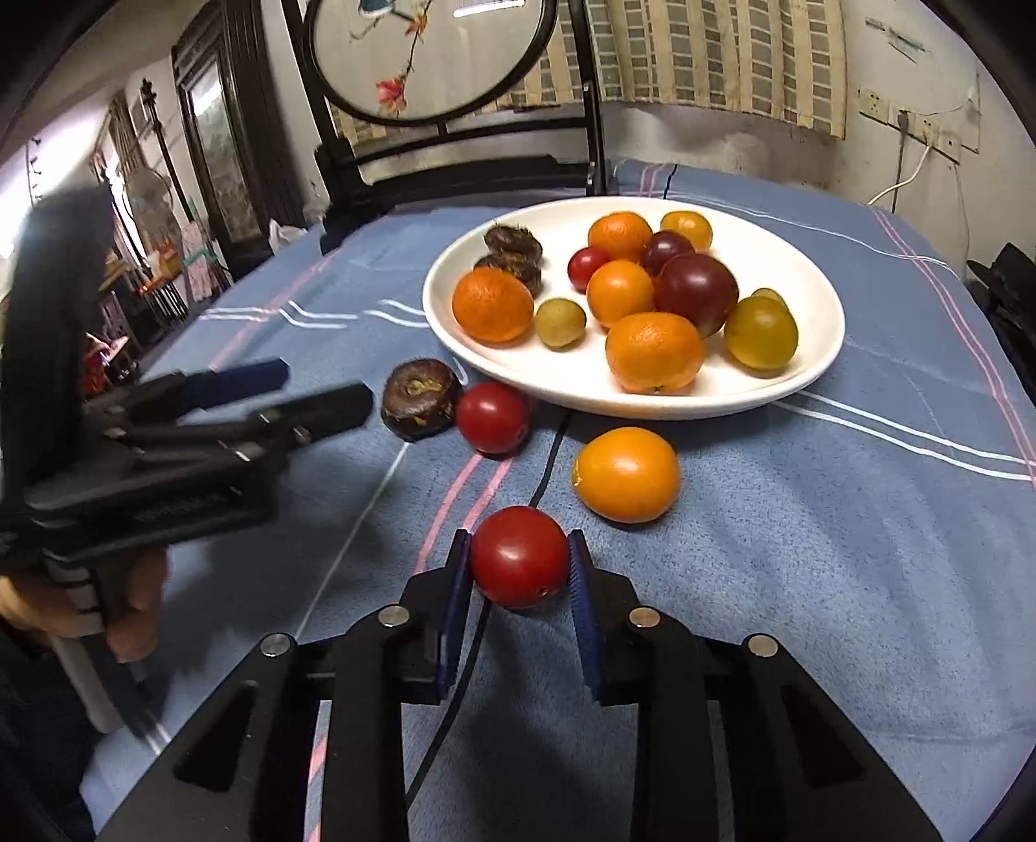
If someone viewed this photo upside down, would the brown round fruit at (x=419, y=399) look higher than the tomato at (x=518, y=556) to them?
no
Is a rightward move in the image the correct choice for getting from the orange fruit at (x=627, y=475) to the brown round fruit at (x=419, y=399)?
no
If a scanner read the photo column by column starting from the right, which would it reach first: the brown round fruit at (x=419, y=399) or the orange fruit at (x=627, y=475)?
the orange fruit
